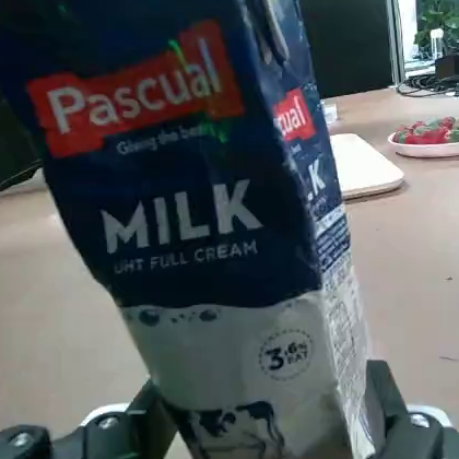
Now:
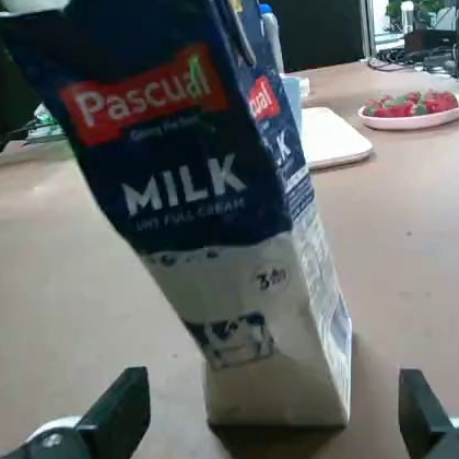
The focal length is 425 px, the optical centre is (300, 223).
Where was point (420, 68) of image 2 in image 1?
[452, 93]
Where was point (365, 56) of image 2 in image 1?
[394, 82]
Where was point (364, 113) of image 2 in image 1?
[394, 139]
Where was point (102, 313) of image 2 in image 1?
[93, 366]
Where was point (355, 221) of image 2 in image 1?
[386, 261]
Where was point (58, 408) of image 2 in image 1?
out of view
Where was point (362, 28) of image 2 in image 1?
[391, 56]
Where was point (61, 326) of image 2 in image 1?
[47, 380]
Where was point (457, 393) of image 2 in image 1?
out of view
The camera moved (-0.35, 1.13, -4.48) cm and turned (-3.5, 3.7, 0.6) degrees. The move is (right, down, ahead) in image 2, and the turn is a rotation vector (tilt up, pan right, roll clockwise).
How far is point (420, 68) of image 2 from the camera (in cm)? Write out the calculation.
Same point in image 1: (452, 93)
Lens distortion: small
Corrected for the turn = (452, 93) rotated by (3.5, -3.7, -0.6) degrees = (423, 66)
Parallax in x = 423 - 420 = 3 px, too small to triangulate
Depth ≈ 128.0 cm
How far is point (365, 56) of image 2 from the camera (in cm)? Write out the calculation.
Same point in image 1: (394, 82)
Lens distortion: small
Corrected for the turn = (394, 82) rotated by (3.5, -3.7, -0.6) degrees = (366, 54)
Parallax in y = 54 - 56 = -2 px, too small to triangulate
Depth ≈ 175.2 cm
